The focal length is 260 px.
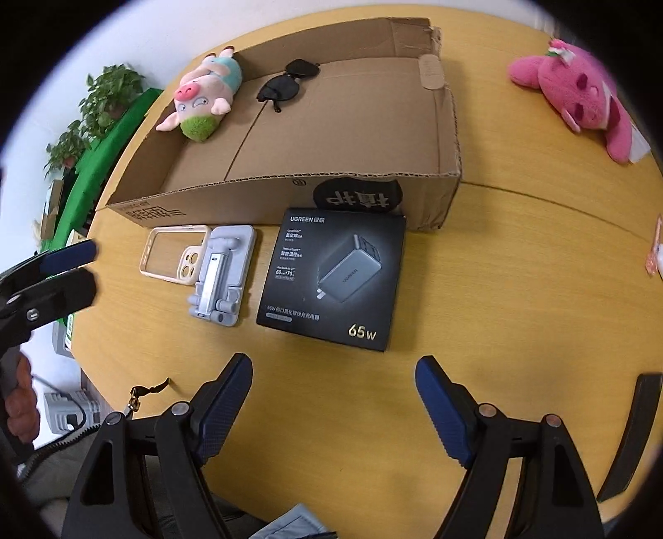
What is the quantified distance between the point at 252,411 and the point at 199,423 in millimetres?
162

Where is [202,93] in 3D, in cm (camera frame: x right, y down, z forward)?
(-19.5, -29.0, 26.2)

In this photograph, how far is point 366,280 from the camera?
0.170 m

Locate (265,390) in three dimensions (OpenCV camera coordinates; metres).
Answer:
(-0.059, 0.093, 0.210)

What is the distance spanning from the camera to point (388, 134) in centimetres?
23.7

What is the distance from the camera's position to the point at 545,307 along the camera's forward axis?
0.156 m

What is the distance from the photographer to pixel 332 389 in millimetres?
195

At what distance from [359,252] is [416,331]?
7.6cm

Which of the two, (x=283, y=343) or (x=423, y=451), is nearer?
(x=423, y=451)

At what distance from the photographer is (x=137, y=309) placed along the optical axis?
11.57 inches

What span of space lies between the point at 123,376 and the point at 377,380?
0.379m

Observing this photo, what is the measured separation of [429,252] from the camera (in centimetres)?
19.8

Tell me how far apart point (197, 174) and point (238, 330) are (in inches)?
9.50

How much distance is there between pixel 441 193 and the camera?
144 mm

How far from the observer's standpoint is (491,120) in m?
0.206

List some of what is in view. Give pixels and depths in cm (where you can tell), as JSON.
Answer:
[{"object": "pink plush", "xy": [576, 93]}, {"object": "shallow cardboard box", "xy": [289, 194], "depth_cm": 18.1}, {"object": "black strip", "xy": [634, 435]}, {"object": "grey phone stand", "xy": [221, 275], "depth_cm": 23.8}, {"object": "black charger box", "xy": [335, 275], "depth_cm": 17.4}, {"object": "pig plush", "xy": [203, 99], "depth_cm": 27.0}]

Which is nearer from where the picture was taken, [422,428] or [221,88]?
[422,428]
